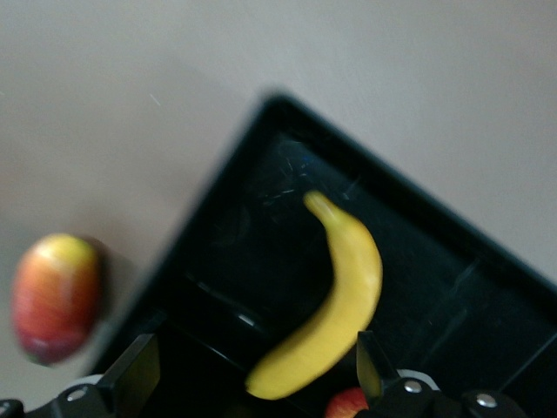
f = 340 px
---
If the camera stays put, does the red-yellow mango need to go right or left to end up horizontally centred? right
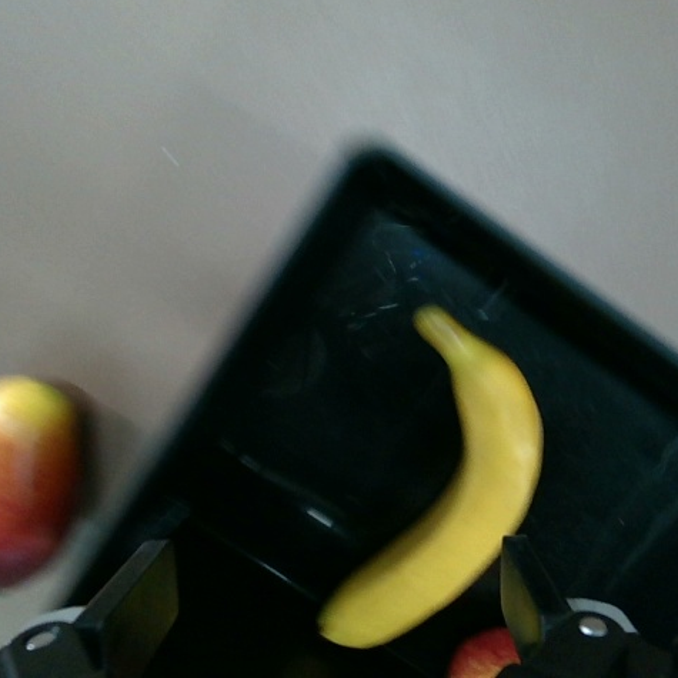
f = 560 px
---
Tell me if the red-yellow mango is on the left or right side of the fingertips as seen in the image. left
